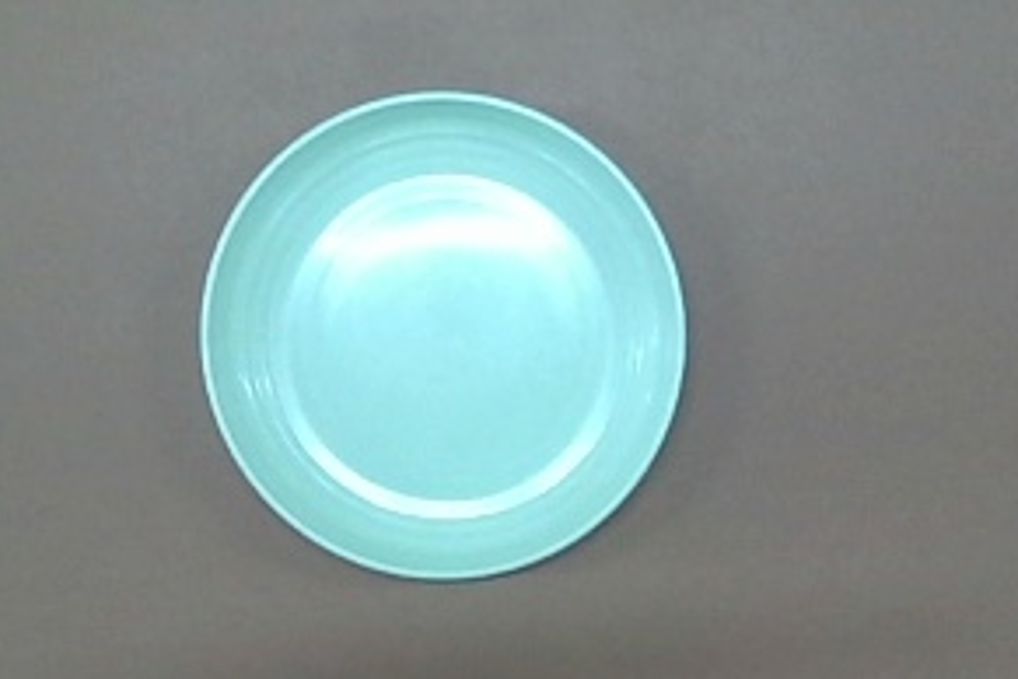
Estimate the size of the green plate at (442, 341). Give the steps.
Actual span ≈ 20.0 cm
Edges: (442, 92), (442, 582)
Span in pixels = 582 - 92 = 490 px
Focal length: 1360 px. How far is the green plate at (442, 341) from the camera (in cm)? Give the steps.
Distance from the camera = focal length * actual span / span in pixels = 1360 * 20.0 / 490 = 55.5 cm
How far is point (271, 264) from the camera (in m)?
0.56
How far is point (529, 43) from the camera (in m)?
0.56
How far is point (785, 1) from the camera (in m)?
0.56
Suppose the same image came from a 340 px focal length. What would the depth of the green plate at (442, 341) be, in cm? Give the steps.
Distance from the camera = focal length * actual span / span in pixels = 340 * 20.0 / 490 = 13.9 cm
